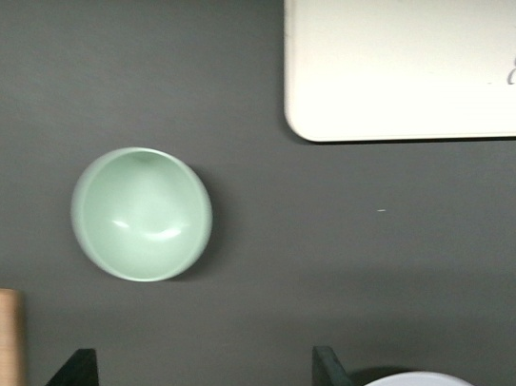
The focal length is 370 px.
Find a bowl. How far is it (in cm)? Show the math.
Pixel: (142, 215)
Edge pixels: (141, 147), (141, 281)
Size in pixels = 281 − 147 = 134 px
Physical size ≈ 13.6 cm
Distance from the camera = focal length × physical size / size in pixels = 370 × 13.6 / 134 = 37.6 cm
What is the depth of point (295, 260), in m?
0.42
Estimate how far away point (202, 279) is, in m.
0.43
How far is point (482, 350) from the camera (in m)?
0.43
